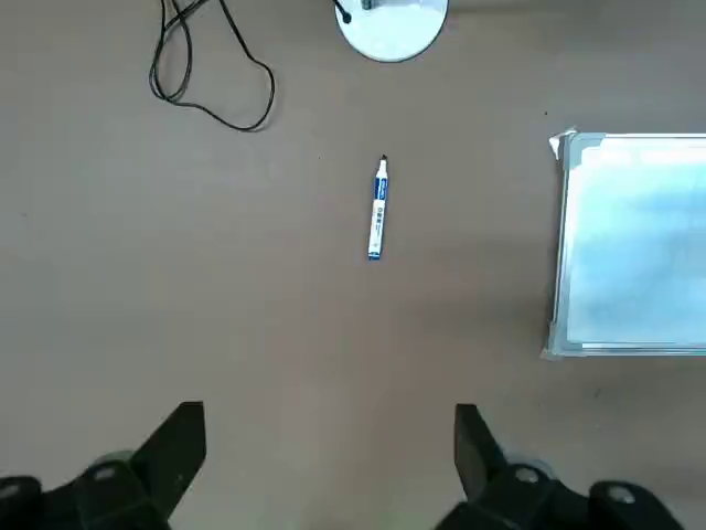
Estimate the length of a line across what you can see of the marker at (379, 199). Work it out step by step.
Actual span ≈ 13.8 cm
Edges: (373, 260), (384, 156)
Apparent span = sqrt((384 - 373)^2 + (260 - 156)^2) = 105 px
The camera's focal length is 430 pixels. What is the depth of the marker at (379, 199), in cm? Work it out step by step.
Distance from the camera = focal length * actual span / apparent span = 430 * 13.8 / 105 = 56.5 cm
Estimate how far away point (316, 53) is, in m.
0.544
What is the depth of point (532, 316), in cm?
58.9
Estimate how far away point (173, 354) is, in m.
0.612
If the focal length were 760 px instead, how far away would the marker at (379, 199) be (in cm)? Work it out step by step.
Distance from the camera = focal length * actual span / apparent span = 760 * 13.8 / 105 = 99.9 cm
